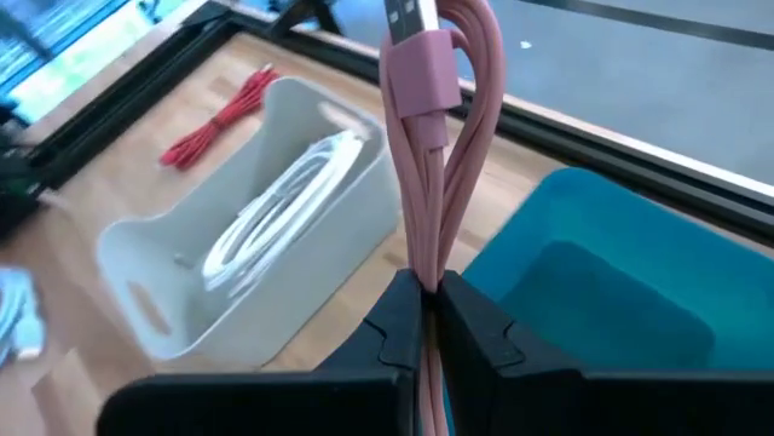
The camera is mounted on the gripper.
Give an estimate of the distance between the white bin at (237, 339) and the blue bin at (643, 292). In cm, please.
around 24.7 cm

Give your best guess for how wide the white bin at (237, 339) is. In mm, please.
around 192 mm

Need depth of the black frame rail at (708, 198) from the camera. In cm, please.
around 24.5 cm

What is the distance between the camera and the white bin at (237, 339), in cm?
around 23.8 cm

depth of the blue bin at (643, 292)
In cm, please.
around 23.3 cm

